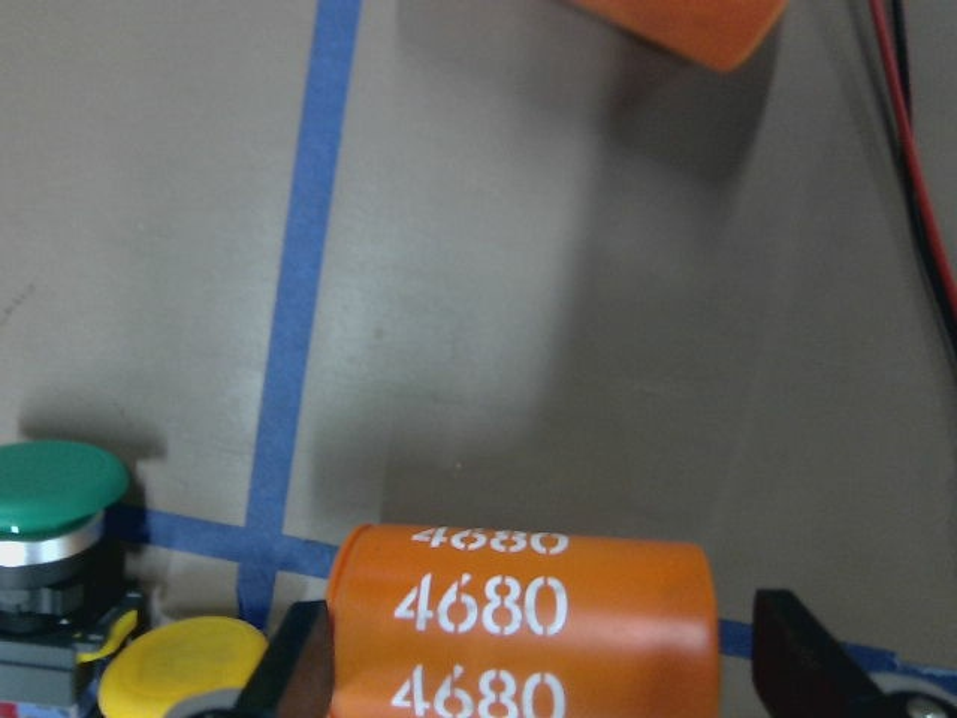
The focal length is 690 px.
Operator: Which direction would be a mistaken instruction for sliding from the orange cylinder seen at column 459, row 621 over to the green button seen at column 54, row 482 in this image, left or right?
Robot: right
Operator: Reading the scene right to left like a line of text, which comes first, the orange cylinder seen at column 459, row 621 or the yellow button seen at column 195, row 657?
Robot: the orange cylinder
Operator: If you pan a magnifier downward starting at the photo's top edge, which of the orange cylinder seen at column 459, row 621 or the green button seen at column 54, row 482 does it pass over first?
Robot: the green button
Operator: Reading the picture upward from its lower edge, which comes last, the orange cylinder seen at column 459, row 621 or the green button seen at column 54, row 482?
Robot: the green button
